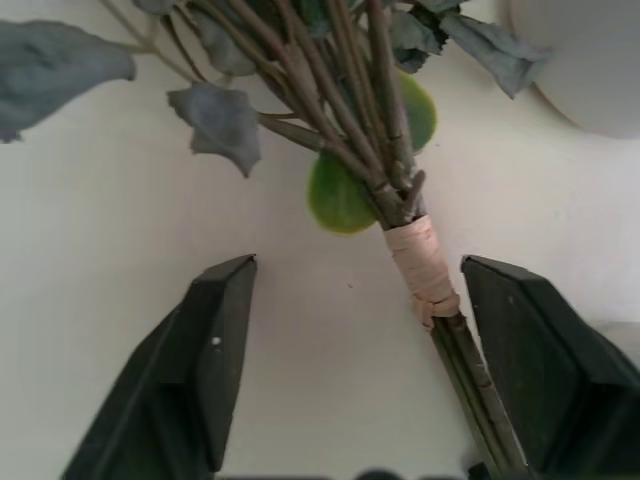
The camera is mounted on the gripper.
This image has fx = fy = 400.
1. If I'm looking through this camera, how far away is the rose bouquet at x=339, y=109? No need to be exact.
3 inches
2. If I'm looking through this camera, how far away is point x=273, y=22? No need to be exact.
3 inches
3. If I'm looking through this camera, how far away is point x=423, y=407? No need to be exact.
5 inches
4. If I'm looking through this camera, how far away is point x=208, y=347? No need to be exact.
3 inches
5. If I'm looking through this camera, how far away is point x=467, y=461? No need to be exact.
5 inches
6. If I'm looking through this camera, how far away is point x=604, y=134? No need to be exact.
5 inches
